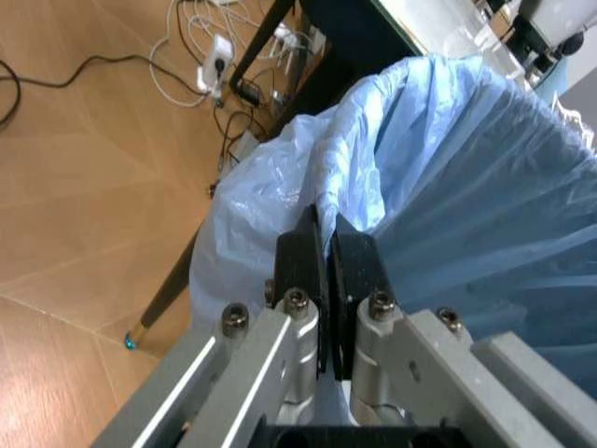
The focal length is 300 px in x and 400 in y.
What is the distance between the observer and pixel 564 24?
0.98 m

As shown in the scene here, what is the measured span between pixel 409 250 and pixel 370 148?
109 mm

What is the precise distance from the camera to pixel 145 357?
730 mm

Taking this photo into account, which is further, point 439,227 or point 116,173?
point 116,173

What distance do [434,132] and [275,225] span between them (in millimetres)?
109

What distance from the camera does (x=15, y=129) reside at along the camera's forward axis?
0.75 meters

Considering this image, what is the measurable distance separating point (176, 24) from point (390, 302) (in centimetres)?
142.4

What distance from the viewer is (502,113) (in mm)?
180

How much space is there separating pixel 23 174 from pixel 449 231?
0.93 m

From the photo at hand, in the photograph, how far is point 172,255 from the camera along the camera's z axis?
86.7 centimetres

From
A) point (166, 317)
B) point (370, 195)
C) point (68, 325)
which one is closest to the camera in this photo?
point (370, 195)

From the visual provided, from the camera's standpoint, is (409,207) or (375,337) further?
(409,207)

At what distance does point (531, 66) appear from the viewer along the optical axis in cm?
107.0

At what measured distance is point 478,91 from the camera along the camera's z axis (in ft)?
0.57

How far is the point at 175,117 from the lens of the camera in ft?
3.48

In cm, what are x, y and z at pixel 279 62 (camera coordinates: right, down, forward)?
(-8.7, -65.6, 158.6)

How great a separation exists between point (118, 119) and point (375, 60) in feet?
3.00

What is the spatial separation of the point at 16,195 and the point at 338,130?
34.69 inches

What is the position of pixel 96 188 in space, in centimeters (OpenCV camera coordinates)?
(-54.4, -8.0, 81.1)

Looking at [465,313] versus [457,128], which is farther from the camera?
[465,313]

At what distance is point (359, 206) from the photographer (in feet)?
0.52

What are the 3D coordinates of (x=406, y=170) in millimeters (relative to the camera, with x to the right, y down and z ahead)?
(70, -27, 191)

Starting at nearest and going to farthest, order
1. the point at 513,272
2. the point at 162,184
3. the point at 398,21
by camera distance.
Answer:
the point at 513,272 → the point at 398,21 → the point at 162,184
